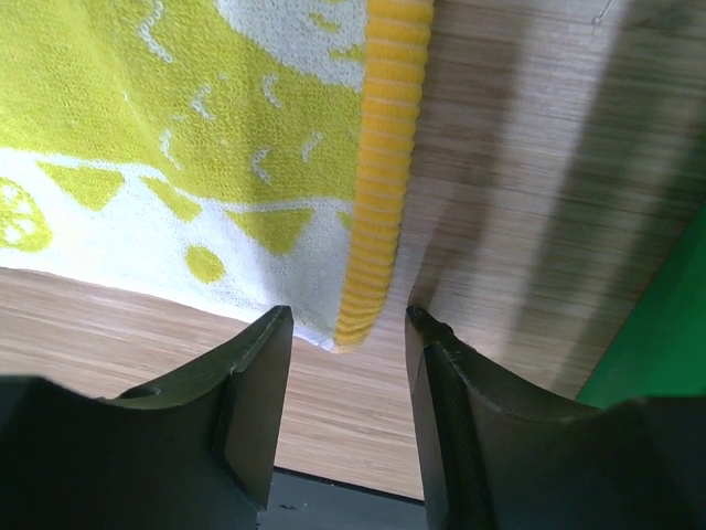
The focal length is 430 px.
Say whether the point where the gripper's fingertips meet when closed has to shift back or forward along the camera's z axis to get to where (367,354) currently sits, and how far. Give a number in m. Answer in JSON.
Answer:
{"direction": "forward", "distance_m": 0.019}

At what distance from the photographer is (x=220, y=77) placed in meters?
0.103

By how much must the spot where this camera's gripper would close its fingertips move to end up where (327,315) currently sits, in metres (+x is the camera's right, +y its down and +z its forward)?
(-0.007, -0.001, -0.001)

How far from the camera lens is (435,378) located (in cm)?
9.6

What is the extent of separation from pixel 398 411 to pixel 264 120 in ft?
0.447

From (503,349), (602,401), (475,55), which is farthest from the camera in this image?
(503,349)

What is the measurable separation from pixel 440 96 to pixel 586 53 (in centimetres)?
3.1

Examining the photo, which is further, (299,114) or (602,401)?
(602,401)

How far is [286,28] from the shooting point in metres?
0.094

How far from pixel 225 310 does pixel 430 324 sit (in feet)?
0.257

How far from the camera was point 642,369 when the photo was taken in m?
0.112

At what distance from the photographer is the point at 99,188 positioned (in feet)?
0.439

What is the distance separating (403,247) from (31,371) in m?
0.227

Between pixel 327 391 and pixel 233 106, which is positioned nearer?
pixel 233 106

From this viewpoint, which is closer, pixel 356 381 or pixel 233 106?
pixel 233 106

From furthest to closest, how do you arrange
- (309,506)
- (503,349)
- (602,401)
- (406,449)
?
(309,506), (406,449), (503,349), (602,401)

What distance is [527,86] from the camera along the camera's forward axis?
0.096 metres

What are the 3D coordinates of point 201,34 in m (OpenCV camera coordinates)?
(-0.035, -0.052, 0.098)

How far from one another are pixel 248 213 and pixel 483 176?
0.067 meters

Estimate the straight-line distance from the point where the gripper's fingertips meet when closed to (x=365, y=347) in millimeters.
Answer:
23

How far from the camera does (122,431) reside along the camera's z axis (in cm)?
4.7

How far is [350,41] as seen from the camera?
3.69 inches

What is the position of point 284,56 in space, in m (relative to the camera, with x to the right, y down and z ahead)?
(-0.016, -0.047, 0.098)

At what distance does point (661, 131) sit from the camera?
9.7 centimetres

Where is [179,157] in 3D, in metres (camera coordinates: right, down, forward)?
(-0.049, -0.030, 0.119)

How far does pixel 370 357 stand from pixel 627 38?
4.98 inches

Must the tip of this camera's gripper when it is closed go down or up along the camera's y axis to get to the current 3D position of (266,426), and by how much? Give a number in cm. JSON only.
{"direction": "down", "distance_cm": 2.2}
